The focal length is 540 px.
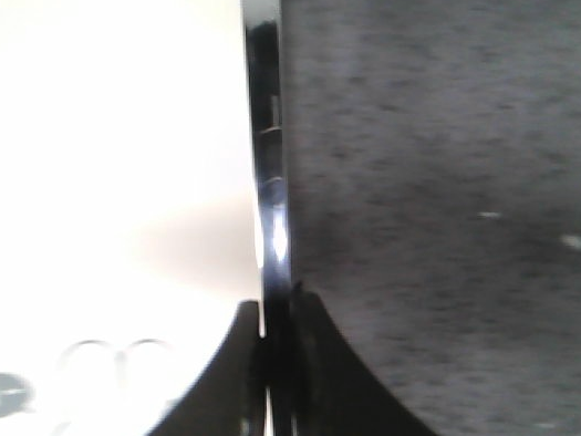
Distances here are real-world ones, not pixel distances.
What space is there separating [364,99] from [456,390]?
108 mm

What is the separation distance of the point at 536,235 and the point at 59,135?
0.574 feet

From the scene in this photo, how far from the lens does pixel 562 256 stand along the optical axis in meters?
0.20

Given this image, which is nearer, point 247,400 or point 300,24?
point 247,400

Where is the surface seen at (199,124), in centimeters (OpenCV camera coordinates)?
(-3.3, -3.4, 19.6)

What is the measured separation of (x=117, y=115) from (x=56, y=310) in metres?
0.07

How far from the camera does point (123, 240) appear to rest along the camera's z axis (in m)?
0.20

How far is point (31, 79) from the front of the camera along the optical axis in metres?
0.20

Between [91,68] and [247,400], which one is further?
[91,68]

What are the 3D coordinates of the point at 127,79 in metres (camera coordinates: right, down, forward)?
(-0.059, -0.051, 0.195)

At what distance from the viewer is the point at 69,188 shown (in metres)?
0.20

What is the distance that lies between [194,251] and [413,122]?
9.2 centimetres

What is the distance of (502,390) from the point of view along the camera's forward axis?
0.655 ft

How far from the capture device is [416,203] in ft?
0.65

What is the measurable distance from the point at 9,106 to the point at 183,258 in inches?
3.36

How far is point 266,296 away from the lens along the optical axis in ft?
0.58

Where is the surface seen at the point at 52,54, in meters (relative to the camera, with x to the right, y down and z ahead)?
(-0.087, -0.060, 0.195)

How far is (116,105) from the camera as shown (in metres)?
0.20

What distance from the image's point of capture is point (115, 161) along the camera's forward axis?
0.648 feet

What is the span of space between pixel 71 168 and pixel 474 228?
0.483 ft

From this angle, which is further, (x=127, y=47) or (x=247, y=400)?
(x=127, y=47)
